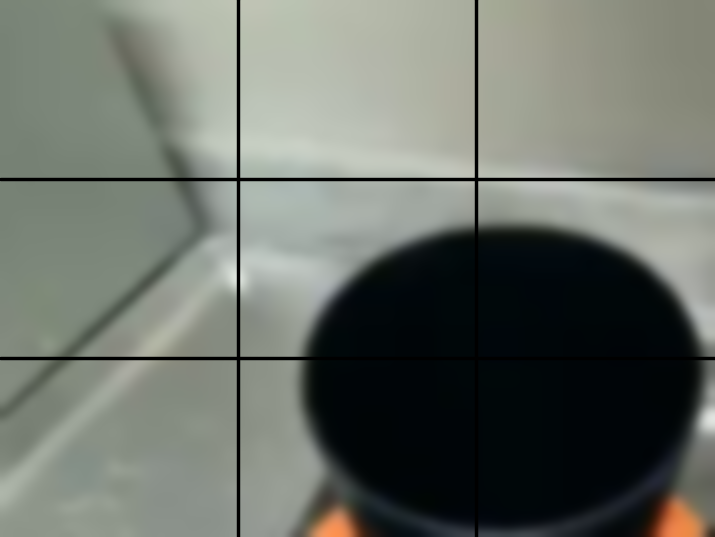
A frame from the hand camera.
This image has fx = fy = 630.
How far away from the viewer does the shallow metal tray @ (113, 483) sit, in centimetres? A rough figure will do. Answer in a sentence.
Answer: The shallow metal tray @ (113, 483) appears at a camera distance of 43 cm.
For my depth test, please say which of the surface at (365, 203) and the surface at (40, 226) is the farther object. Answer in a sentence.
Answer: Of the surface at (365, 203) and the surface at (40, 226), the more remote from the camera is the surface at (365, 203).
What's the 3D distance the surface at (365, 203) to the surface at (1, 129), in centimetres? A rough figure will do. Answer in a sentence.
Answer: The distance of the surface at (365, 203) from the surface at (1, 129) is about 24 cm.
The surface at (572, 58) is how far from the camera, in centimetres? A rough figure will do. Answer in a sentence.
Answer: The distance from the camera to the surface at (572, 58) is 44 cm.
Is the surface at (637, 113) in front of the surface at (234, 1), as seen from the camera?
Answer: yes
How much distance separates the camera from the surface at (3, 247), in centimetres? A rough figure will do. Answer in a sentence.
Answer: In this image, the depth of the surface at (3, 247) is roughly 46 cm.
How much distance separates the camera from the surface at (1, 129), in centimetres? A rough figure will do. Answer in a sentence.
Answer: The depth of the surface at (1, 129) is 46 cm.
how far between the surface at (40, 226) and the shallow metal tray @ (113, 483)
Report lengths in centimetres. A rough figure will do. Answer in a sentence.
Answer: Between the surface at (40, 226) and the shallow metal tray @ (113, 483), the distance is 18 cm.
